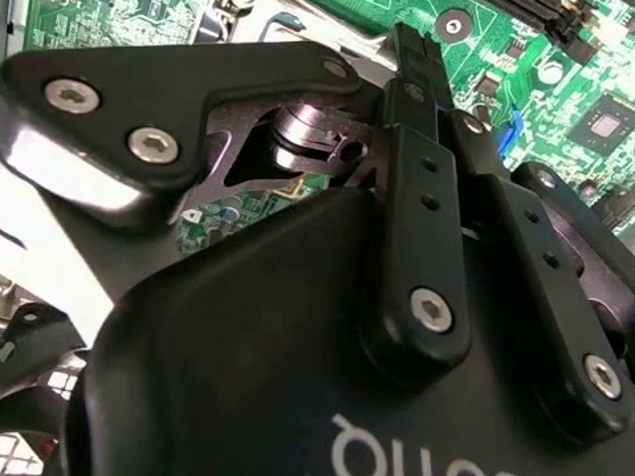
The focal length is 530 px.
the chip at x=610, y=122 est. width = 21 mm
